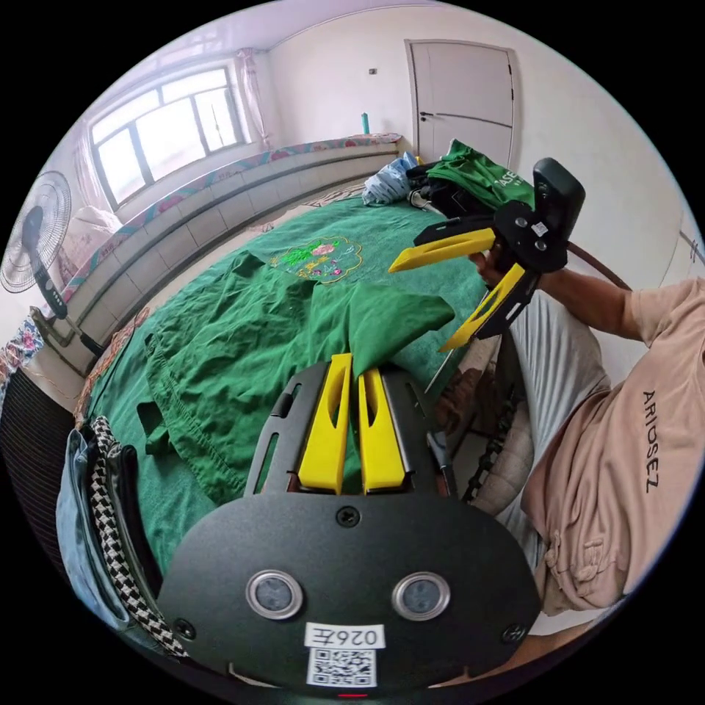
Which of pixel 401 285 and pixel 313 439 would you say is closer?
pixel 313 439

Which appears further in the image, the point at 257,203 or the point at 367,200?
the point at 257,203

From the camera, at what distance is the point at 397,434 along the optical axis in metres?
0.077

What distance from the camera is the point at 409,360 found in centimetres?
39.4

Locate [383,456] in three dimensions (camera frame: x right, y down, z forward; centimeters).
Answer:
(1.0, 3.5, 7.0)

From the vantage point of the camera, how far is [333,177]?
5.758 ft

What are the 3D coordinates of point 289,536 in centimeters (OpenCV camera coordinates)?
(-1.7, 4.6, 4.0)

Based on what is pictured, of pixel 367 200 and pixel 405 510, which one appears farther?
pixel 367 200

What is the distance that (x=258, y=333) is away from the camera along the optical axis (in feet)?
1.376

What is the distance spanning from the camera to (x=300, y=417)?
0.082m

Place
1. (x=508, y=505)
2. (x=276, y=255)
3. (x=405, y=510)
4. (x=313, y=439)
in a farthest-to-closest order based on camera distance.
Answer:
(x=276, y=255) → (x=508, y=505) → (x=313, y=439) → (x=405, y=510)

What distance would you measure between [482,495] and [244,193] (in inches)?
89.36

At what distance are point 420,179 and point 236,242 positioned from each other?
3.203 feet

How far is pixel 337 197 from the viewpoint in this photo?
1078 millimetres

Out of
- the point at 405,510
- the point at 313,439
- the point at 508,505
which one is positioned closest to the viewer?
the point at 405,510

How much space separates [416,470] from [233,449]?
1.112ft

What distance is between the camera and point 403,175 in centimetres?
81.6

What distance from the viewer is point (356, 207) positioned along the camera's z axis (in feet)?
2.957

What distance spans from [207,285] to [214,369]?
449 mm

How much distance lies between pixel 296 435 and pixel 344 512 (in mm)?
36

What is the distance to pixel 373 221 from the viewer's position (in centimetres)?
77.2

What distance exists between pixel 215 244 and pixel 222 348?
5.115ft

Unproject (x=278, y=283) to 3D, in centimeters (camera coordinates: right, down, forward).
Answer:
(-20.4, -20.2, 50.2)
